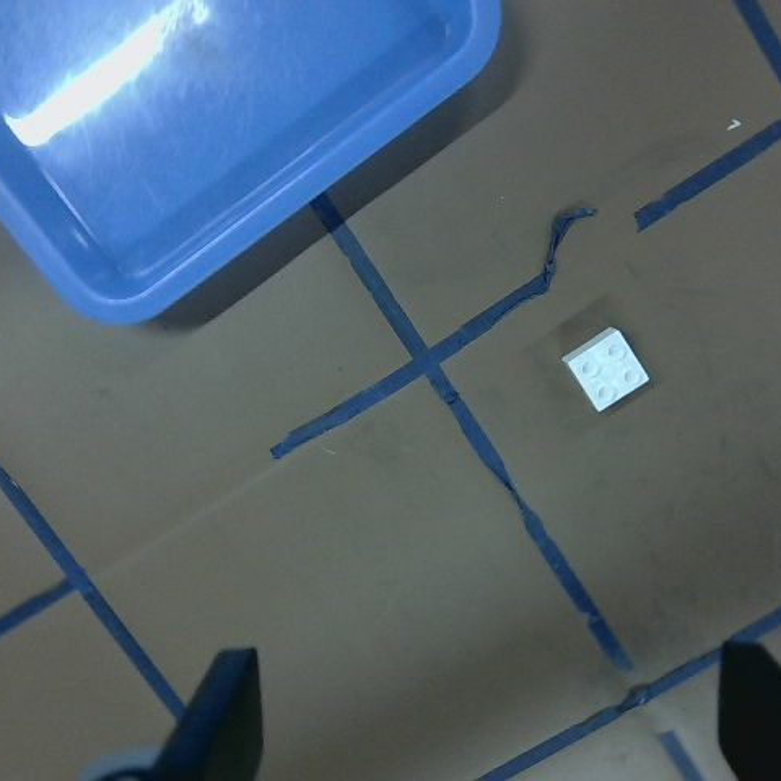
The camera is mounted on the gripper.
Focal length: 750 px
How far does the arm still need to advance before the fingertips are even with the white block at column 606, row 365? Roughly 0.242 meters ahead of the tips.
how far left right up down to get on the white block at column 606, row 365 About 0.080 meters to the right and 0.049 meters up.
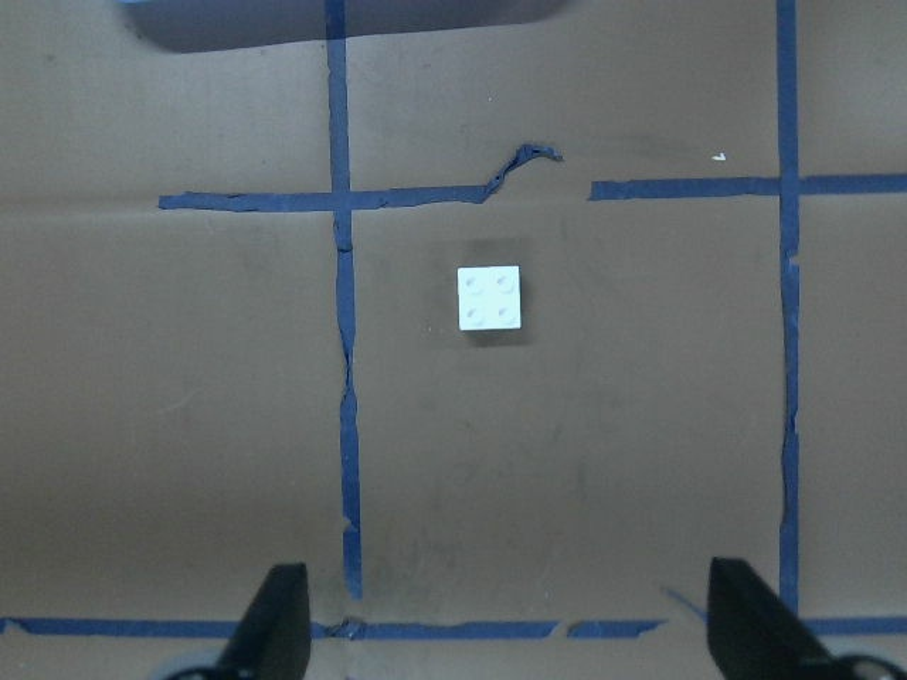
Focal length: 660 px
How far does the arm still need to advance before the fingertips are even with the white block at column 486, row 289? Roughly 0.185 meters ahead of the tips.
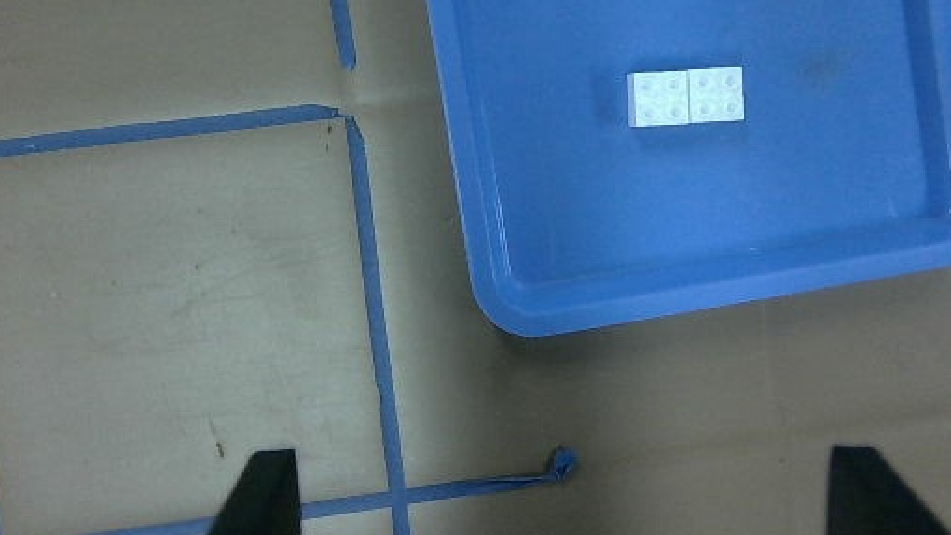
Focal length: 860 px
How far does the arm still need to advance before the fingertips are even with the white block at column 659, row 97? Roughly 0.358 meters ahead of the tips.
